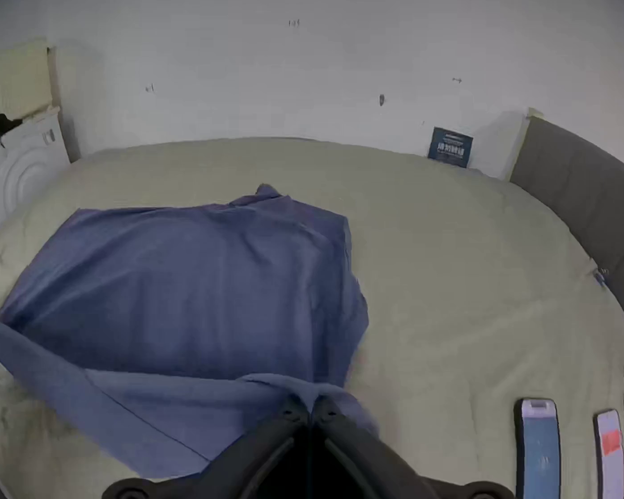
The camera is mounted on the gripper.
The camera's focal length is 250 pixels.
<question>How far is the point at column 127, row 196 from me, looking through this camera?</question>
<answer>approx. 505 mm</answer>
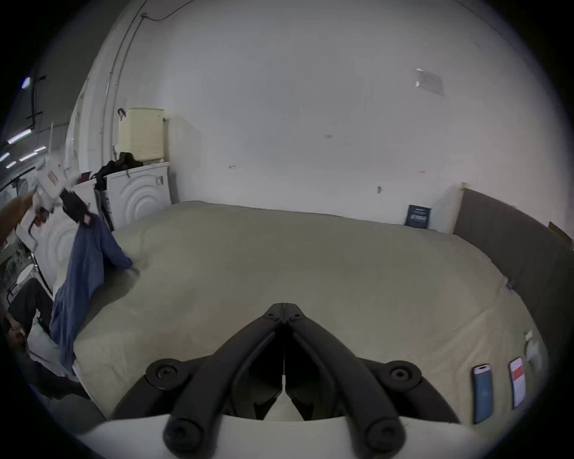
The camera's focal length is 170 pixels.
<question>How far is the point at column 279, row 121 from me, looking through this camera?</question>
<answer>approx. 912 mm</answer>
